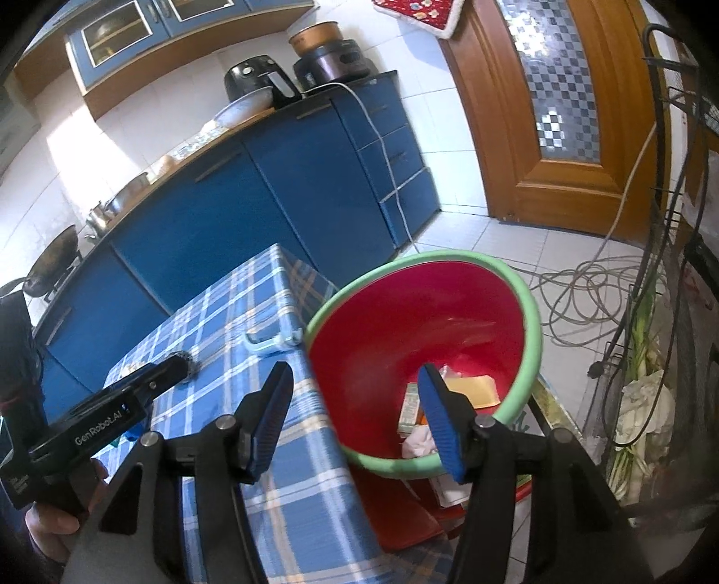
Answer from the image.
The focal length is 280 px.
3D dist the spot at (214, 253) to the spot at (292, 73): 929 millimeters
front-most of the spot at (214, 253), the spot at (166, 449): the spot at (166, 449)
depth of the spot at (356, 155): 952 millimeters
farthest of the spot at (292, 73) and the spot at (526, 309): the spot at (292, 73)
